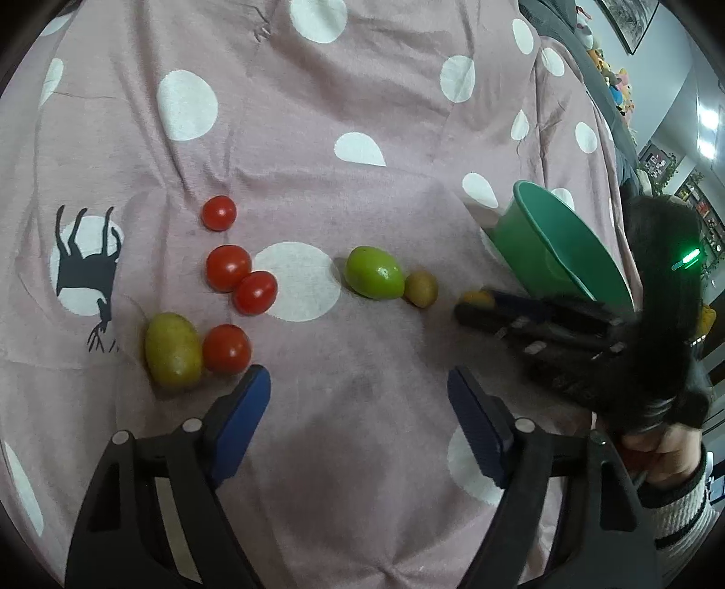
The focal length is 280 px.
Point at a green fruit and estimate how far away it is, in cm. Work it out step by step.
Position in the image: (374, 275)
Edges: (345, 264), (404, 283)
Span in pixels = sqrt((404 - 345)**2 + (283 - 264)**2) = 62 px
True span ~ 4.3 cm
Distance = focal length * true span / span in pixels = 280 * 4.3 / 62 = 19.4 cm
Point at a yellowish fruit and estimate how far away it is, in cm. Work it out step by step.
Position in the image: (421, 285)
Edges: (420, 307), (422, 270)
Span in pixels = sqrt((422 - 420)**2 + (307 - 270)**2) = 37 px
True span ~ 2.8 cm
Distance = focal length * true span / span in pixels = 280 * 2.8 / 37 = 21.2 cm
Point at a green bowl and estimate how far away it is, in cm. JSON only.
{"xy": [549, 248], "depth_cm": 18.0}
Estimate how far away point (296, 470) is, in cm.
11.7
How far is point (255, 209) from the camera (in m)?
0.218
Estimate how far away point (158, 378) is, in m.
0.105
